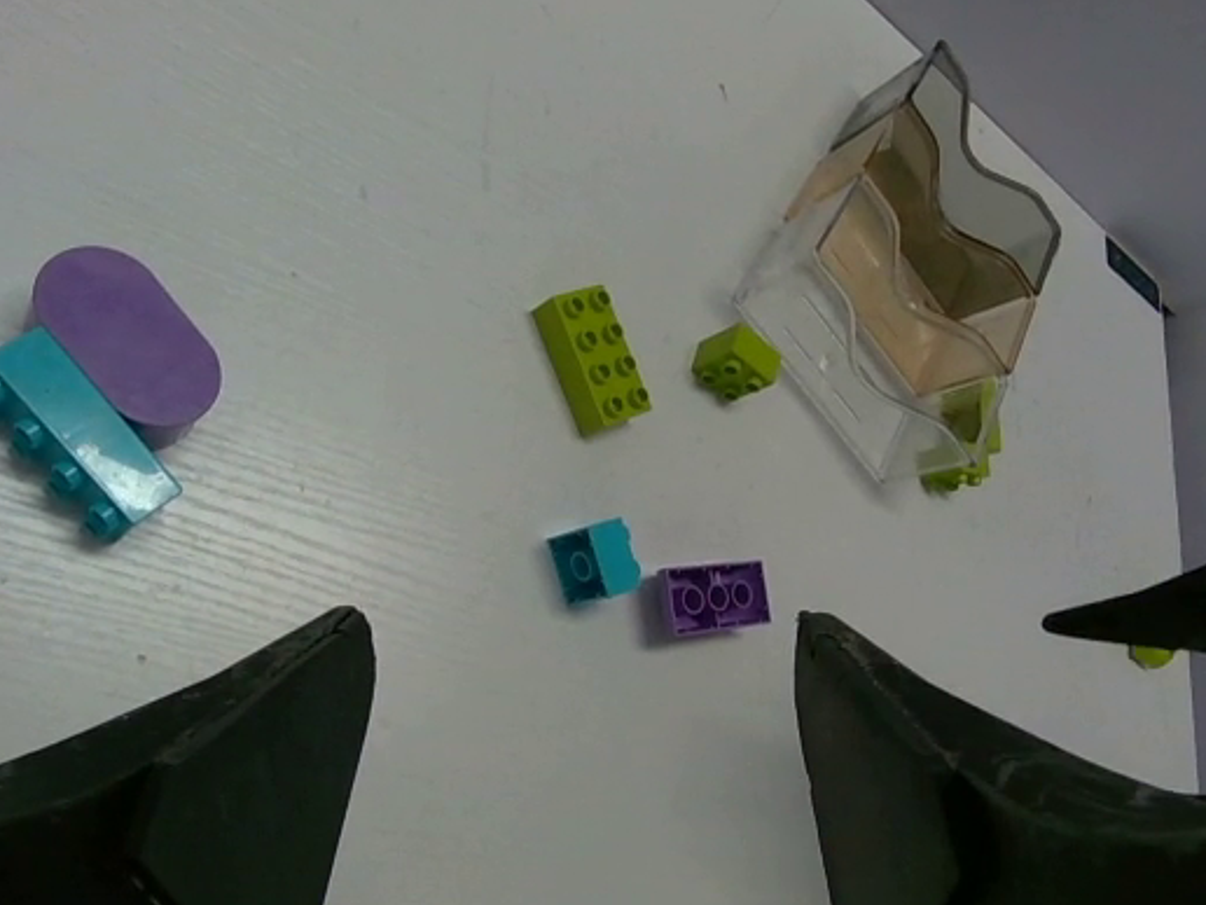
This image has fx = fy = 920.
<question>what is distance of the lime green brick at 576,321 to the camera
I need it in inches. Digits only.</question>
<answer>16.4</answer>
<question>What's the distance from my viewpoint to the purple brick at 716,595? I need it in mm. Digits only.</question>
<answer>442</answer>
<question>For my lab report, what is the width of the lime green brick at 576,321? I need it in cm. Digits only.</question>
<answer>3.4</answer>
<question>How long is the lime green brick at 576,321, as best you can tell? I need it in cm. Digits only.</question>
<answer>6.4</answer>
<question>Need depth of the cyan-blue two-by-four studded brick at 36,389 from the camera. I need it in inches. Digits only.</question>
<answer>10.6</answer>
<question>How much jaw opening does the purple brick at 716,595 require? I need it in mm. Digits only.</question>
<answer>31</answer>
